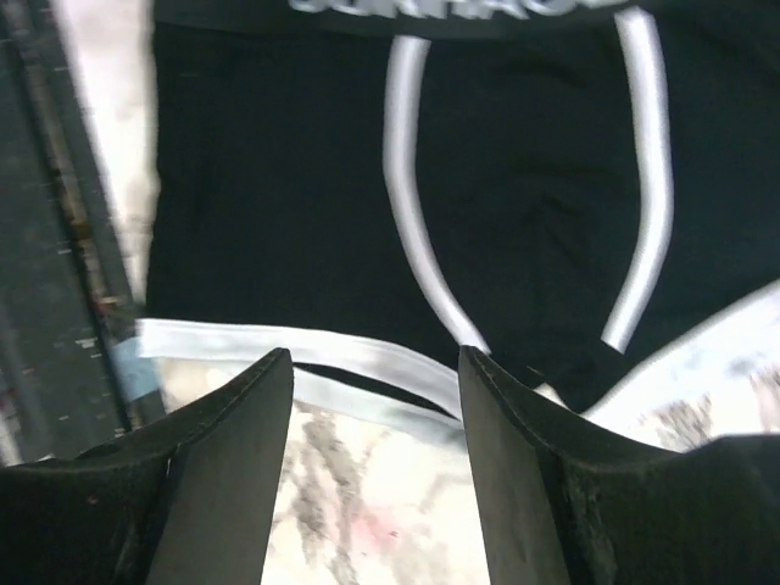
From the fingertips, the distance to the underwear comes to one hundred twenty-two millimetres.
